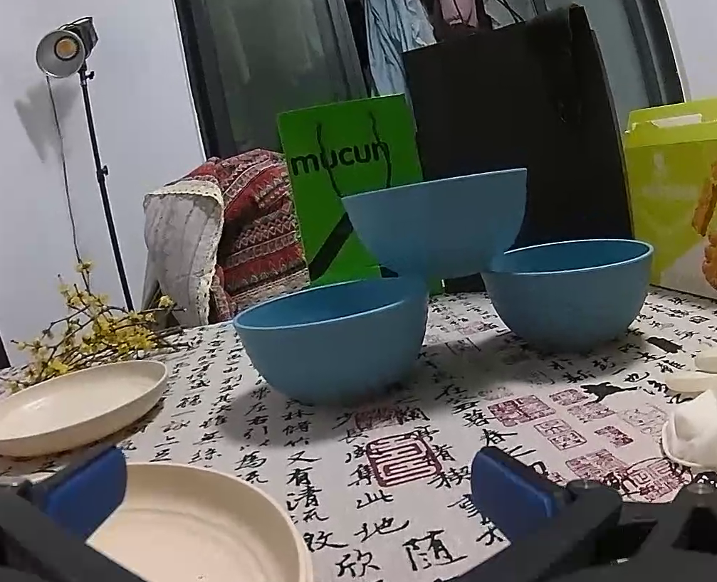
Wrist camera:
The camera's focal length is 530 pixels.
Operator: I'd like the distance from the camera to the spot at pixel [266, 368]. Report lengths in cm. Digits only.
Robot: 37.9
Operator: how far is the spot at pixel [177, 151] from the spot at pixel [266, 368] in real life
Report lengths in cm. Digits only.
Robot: 181.0
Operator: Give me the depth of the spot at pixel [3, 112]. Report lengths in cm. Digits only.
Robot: 149.8
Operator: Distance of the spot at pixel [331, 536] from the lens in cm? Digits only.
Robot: 22.8
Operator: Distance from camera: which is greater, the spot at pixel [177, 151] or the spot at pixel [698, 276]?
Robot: spot at pixel [177, 151]
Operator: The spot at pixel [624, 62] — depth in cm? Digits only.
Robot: 229.3
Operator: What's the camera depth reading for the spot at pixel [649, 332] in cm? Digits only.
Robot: 41.0
